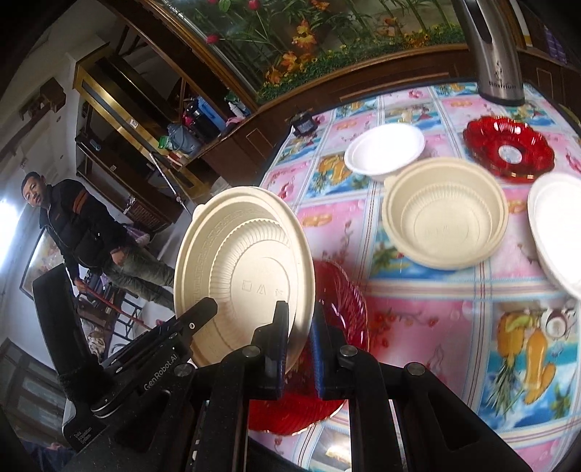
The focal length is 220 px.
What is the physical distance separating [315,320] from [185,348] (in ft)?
0.314

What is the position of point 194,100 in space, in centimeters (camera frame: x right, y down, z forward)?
(-83.3, -121.6, 137.7)

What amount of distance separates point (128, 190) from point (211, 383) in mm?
3991

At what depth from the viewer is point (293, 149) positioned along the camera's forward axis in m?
0.549

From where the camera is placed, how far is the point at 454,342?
158 mm

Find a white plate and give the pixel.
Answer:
(556, 225)

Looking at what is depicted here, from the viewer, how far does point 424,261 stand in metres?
0.181

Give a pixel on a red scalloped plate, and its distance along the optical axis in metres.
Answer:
(341, 309), 0.196 metres

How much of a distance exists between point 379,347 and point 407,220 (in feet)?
0.505

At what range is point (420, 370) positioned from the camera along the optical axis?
6.4 cm

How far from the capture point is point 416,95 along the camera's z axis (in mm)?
395

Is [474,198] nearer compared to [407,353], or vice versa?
[407,353]

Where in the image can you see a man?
(73, 225)

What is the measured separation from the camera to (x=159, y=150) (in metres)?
1.692

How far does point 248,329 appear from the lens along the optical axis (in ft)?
0.580

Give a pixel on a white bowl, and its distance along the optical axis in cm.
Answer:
(385, 149), 33.1 cm

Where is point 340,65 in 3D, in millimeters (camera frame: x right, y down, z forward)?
(244, -1030, 918)

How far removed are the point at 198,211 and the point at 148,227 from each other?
4423mm

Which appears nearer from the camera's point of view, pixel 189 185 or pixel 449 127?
pixel 449 127

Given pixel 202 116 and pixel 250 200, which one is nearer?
pixel 250 200

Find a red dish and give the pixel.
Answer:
(508, 151)

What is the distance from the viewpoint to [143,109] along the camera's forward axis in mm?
1440
